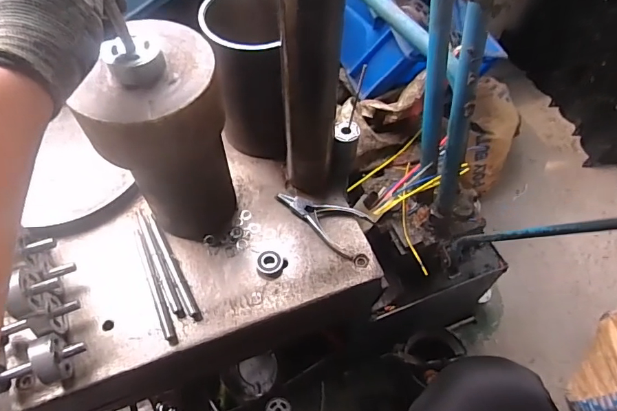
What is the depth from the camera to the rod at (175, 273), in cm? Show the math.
Opposite edges: (147, 216), (198, 320)
True size across the view ≈ 14.9 cm
Size in pixels = √((198 - 147)² + (320 - 216)²) = 116 px
Focal length ≈ 430 px
Depth = focal length · true size / size in pixels = 430 · 14.9 / 116 = 55.2 cm
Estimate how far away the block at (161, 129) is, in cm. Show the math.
Opposite edges: (169, 21), (169, 234)
True size across the view ≈ 25.3 cm
Size in pixels = 234 - 21 = 213 px
Depth = focal length · true size / size in pixels = 430 · 25.3 / 213 = 51.1 cm
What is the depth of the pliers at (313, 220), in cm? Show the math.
Opposite edges: (276, 198), (372, 219)
True size across the view ≈ 13.6 cm
Size in pixels = √((372 - 276)² + (219 - 198)²) = 98 px
Depth = focal length · true size / size in pixels = 430 · 13.6 / 98 = 59.7 cm
